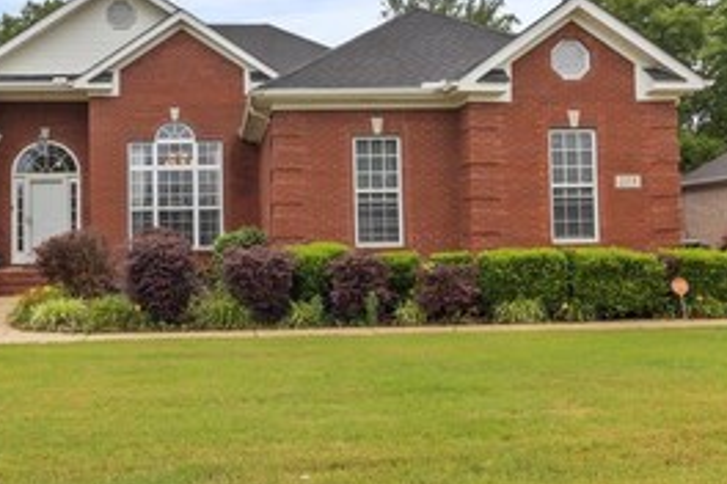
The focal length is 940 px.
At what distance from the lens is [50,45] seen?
2312cm

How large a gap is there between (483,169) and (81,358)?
10.2 m

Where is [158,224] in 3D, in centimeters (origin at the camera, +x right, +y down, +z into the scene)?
(-477, -43, 2150)

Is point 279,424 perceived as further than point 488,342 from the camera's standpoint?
No

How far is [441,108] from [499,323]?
622cm

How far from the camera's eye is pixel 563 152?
19473mm

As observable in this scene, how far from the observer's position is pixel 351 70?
771 inches

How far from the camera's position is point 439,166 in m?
19.7

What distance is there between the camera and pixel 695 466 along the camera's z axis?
20.5 feet

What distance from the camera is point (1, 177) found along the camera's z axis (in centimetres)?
2255

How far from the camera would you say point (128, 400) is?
8.32m

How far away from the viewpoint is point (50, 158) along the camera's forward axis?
22.9 meters

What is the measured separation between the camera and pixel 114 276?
1603 centimetres

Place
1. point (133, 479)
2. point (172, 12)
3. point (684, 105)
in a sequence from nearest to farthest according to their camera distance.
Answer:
point (133, 479) → point (172, 12) → point (684, 105)

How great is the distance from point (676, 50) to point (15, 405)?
4202 centimetres

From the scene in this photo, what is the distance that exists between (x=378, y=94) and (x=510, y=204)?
3.43 metres

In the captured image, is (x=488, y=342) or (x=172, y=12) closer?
(x=488, y=342)

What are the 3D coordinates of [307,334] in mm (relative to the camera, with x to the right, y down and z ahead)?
(-844, 1321, 13707)

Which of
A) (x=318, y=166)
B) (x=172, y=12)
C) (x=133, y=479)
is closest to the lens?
(x=133, y=479)

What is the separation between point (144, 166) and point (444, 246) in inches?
282

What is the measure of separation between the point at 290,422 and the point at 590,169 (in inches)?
529

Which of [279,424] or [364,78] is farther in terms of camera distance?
[364,78]

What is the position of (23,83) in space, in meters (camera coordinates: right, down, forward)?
(-8.28, -3.86, 22.11)
